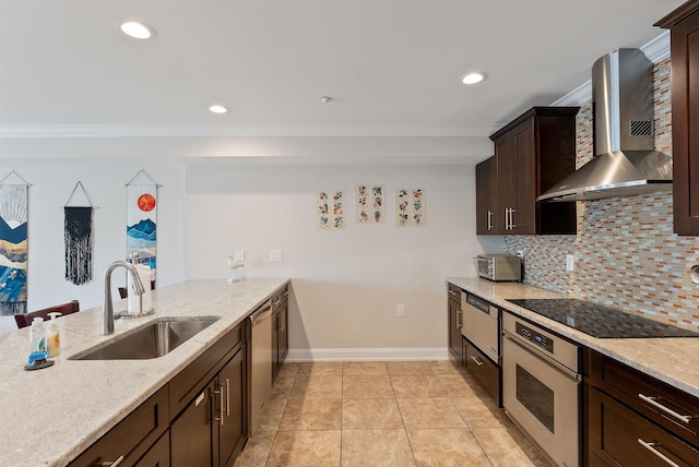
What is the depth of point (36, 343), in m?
1.175
